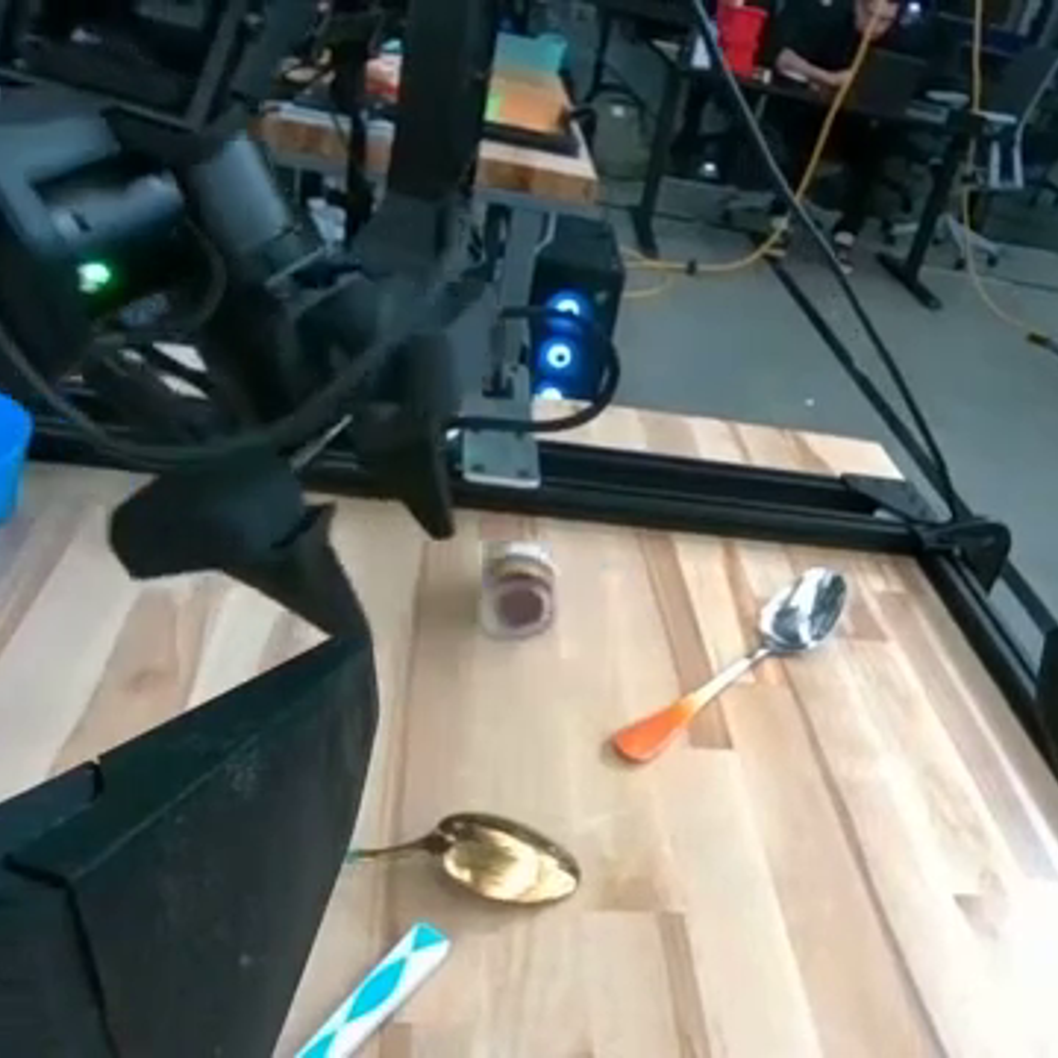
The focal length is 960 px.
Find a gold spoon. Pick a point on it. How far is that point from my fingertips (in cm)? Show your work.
Where the fingertips would meet: at (736, 690), depth ≈ 10.9 cm
Gold spoon: at (501, 856), depth ≈ 39.4 cm
Forward = object depth − fingertip depth = 39.4 − 10.9 = 28.5 cm
Right of the fingertips ≈ -6.9 cm
Down from the fingertips ≈ 11.7 cm
Total distance = √(forward² + right² + down²) = √(28.5² + (-6.9)² + 11.7²) = 31.6 cm
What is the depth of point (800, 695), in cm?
54.1
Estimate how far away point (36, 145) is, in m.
0.262
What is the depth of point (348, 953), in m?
0.356
